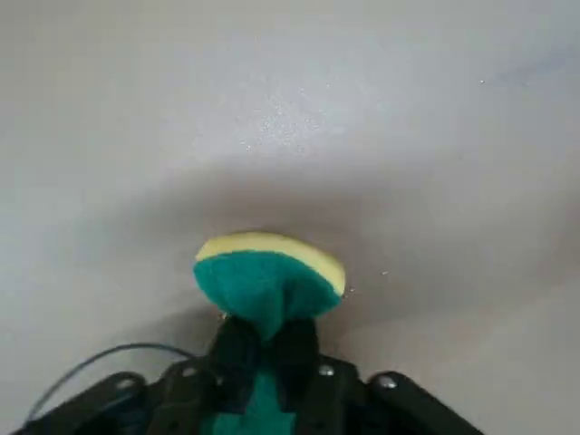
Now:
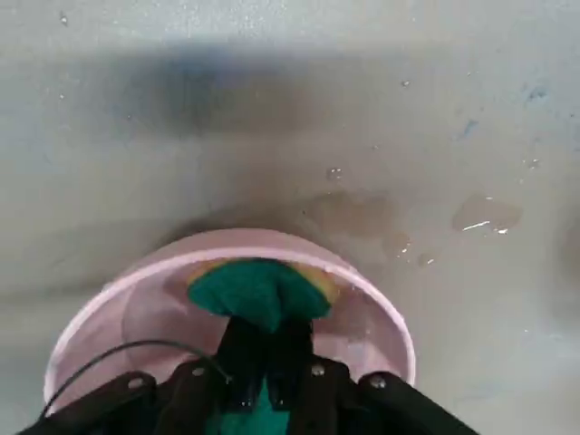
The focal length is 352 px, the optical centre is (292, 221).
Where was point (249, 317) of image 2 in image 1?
moved
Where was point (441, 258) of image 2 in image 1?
out of view
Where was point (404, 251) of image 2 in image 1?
out of view
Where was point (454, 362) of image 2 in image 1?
out of view
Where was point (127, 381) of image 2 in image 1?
on the gripper
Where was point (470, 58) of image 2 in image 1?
out of view
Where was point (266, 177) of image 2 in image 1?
out of view
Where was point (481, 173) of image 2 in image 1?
out of view
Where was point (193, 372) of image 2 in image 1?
on the gripper
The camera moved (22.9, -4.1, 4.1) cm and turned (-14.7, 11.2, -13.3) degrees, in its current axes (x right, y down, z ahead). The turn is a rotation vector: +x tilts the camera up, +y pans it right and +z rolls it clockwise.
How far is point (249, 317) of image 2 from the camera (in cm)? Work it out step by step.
In image 1: it moved, so can't triangulate
Depth ≈ 13.6 cm
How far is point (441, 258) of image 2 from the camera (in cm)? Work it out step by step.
In image 1: out of view, so can't triangulate
Depth ≈ 18.6 cm
